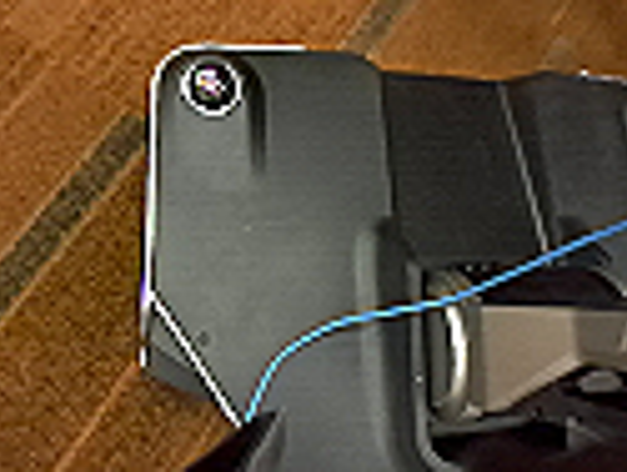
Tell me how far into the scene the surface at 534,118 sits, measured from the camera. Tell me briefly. 51.2 cm or so.
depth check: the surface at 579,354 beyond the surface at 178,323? No.
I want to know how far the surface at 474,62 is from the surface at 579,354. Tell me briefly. About 66.7 cm, straight-line.
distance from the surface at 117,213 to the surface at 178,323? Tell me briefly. Straight line: 35.6 cm.
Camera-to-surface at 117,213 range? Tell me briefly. It's 68.7 cm away.
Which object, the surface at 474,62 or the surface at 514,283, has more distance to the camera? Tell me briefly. The farther one is the surface at 474,62.
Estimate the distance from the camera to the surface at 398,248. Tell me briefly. It's 40.5 cm away.
